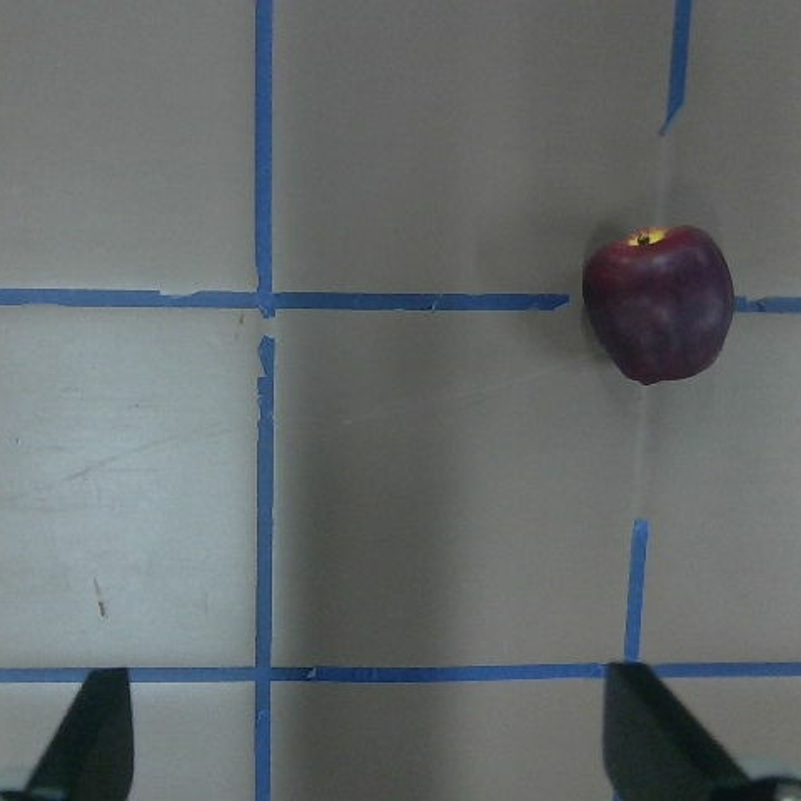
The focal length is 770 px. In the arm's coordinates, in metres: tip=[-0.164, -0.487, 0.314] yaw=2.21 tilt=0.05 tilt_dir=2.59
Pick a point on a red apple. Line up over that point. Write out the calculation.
Red apple: at (659, 301)
Where the gripper would land: (305, 447)
Offset right in the picture ≈ 0.186 m
Offset up in the picture ≈ 0.083 m
Picture right, in the arm's axes = (cos(yaw), sin(yaw)) = (cos(2.21), sin(2.21)) = (-0.597, 0.803)
Picture up, in the arm's axes = (-sin(yaw), cos(yaw)) = (-0.803, -0.597)
Move = offset right × picture right + offset up × picture up = 0.186 × (-0.597, 0.803) + 0.083 × (-0.803, -0.597) = (-0.178, 0.100) m
Target = tip + move = (-0.164, -0.487) + (-0.178, 0.100) = (-0.342, -0.387) m
Length of the move = √((-0.178)² + 0.100²) = 0.204 m
Lined up to begin with (within 0.02 m)? 0.204 ≥ 0.02, so no
